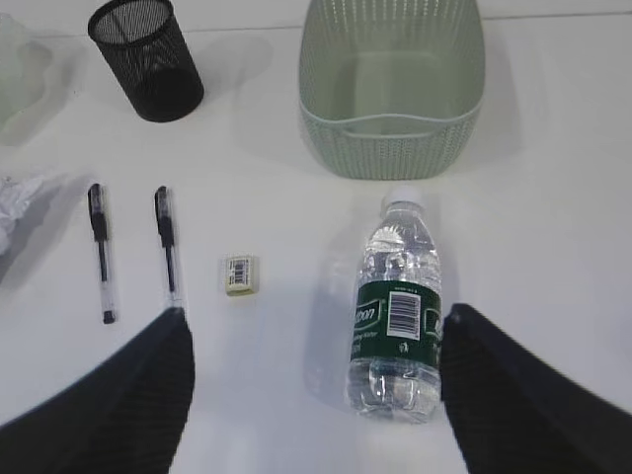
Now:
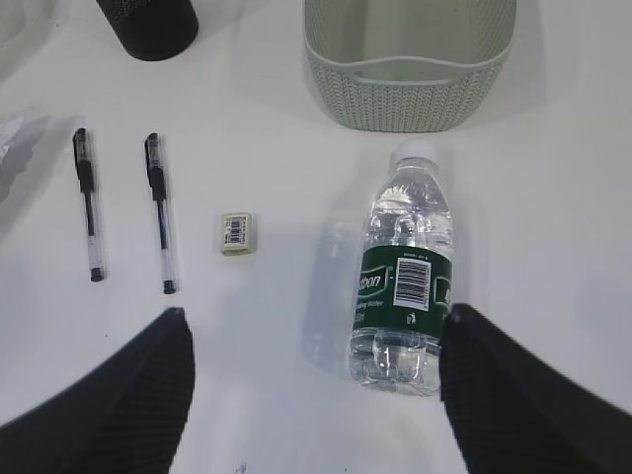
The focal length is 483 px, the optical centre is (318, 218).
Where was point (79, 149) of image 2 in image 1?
[93, 202]
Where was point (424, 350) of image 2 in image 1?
[417, 376]
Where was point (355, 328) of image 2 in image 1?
[352, 359]
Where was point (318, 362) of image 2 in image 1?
[319, 395]
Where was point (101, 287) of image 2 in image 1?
[112, 329]
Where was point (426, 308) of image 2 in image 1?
[417, 337]
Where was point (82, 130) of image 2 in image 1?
[96, 186]
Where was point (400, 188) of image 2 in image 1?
[390, 228]
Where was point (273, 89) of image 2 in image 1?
[272, 144]
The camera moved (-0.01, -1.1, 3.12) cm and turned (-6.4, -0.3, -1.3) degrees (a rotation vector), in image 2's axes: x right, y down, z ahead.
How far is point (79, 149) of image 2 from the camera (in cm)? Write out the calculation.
Match in image 1: (93, 202)
Lens distortion: small
Without the rotation = (93, 202) rotated by (6.4, 0.3, 1.3) degrees = (95, 143)
Disparity in x = 95 - 79 = 16 px
Pixels from centre = 95 - 318 = -223 px
Depth = (focal length * move right - pixels from centre * move ahead) / disparity = (483 * (-0.01) - (-223) * 3.12) / 16 = (-4.83 - (-695.76)) / 16 = 690.93 / 16 = 43.2 cm
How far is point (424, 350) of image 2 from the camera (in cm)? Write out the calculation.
Match in image 1: (417, 376)
Lens distortion: small
Without the rotation = (417, 376) rotated by (6.4, 0.3, 1.3) degrees = (414, 320)
Disparity in y = 320 - 350 = -30 px
Pixels from centre = 320 - 218 = 102 px
Depth = (focal length * move down - pixels from centre * move ahead) / disparity = (483 * (-1.1) - 102 * 3.12) / (-30) = (-531.3 - 318.24) / (-30) = -849.54 / (-30) = 28.3 cm
